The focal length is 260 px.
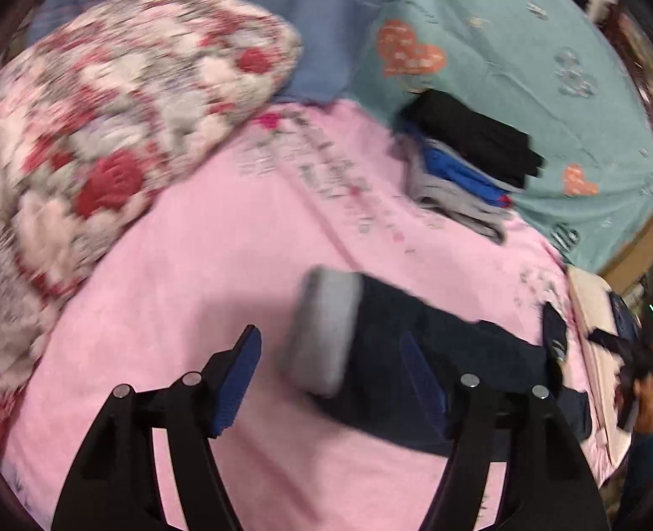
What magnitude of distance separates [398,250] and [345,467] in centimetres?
26.2

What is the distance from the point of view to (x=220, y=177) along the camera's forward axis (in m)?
0.291

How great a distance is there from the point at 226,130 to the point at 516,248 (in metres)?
0.603

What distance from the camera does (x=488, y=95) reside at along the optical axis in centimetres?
39.6

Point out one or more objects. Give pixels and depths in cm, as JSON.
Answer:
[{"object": "pink bed", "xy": [203, 267], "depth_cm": 22.4}, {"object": "pants", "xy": [386, 352], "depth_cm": 20.1}, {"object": "grey cuff", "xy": [326, 331], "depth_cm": 19.1}]

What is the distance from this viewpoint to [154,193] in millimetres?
218

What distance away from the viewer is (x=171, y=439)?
0.154 feet

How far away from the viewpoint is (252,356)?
100 millimetres

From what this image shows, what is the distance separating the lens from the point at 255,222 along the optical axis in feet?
0.906

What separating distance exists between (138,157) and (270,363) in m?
0.219

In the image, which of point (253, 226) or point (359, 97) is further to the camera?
point (359, 97)

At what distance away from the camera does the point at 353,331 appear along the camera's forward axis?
0.655 feet

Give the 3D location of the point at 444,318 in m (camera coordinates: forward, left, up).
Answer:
(0.251, -0.125, -0.057)

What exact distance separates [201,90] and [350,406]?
36.0 centimetres

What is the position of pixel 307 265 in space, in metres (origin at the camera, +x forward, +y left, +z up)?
(0.270, 0.020, 0.000)

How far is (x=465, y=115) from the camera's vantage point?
13.69 inches

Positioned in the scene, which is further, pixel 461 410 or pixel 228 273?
pixel 228 273

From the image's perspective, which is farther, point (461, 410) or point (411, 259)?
point (411, 259)
